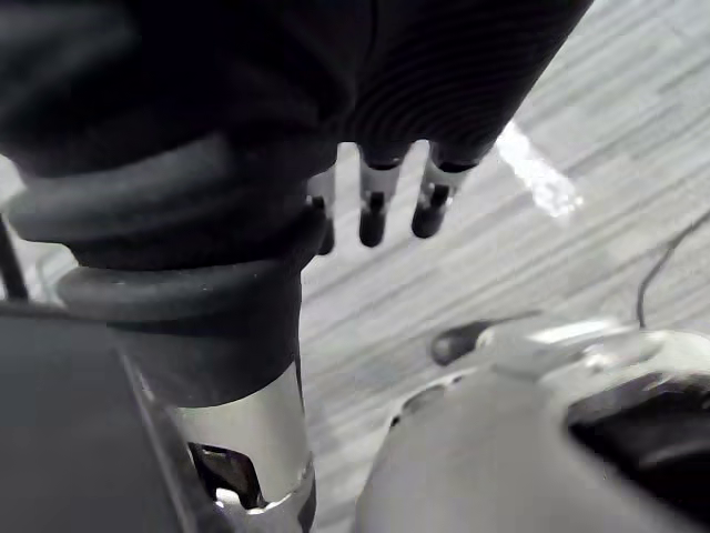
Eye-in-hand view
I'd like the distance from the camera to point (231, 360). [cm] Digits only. 6.1
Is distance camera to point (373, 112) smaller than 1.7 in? No
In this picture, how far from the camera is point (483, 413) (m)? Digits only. 0.161
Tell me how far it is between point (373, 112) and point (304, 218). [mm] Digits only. 31
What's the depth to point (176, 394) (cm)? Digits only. 6.4
